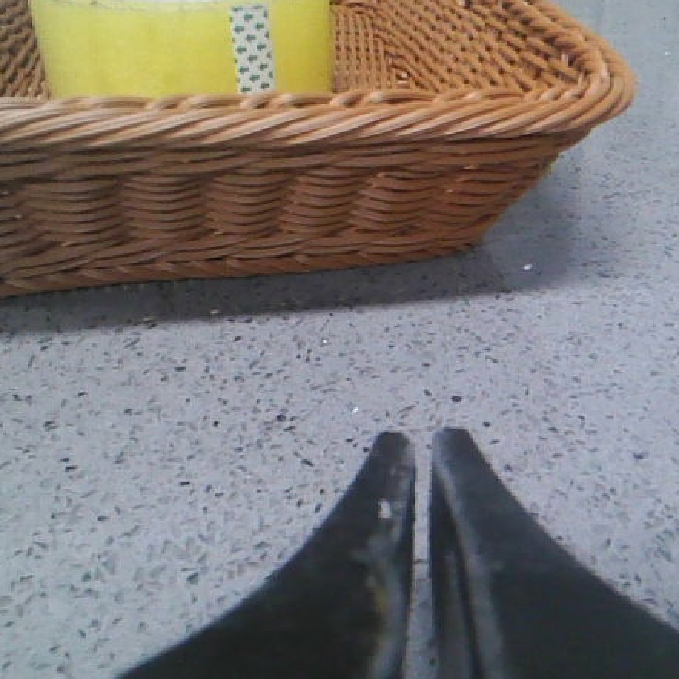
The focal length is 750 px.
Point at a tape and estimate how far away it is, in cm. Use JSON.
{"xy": [120, 29], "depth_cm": 25.3}
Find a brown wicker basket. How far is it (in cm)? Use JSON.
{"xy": [86, 202], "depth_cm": 19.0}
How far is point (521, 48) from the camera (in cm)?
26.9
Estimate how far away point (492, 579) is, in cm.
7.3
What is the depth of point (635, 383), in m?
0.208
